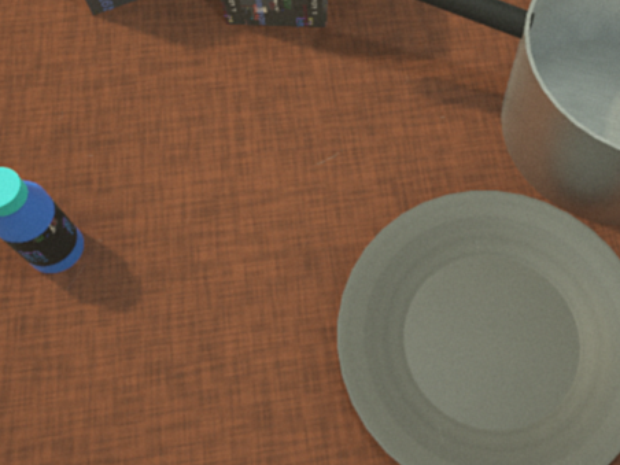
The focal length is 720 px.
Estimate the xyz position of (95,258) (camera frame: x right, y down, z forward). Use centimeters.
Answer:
(-16.7, 2.0, 59.4)

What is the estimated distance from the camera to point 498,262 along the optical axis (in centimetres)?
56.6

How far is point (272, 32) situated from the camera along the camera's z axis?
0.675 m

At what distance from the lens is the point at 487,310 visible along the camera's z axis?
1.808 feet

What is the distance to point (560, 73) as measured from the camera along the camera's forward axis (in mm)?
635

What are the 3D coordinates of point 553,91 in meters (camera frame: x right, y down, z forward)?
(0.220, -0.128, 0.627)

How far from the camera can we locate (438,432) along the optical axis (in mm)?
513

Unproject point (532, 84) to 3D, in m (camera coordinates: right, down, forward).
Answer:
(0.164, -0.109, 0.513)

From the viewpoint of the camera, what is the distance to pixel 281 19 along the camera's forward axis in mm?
668

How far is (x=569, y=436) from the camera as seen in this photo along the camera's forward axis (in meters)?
0.503

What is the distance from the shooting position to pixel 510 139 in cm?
59.4

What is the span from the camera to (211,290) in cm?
57.7
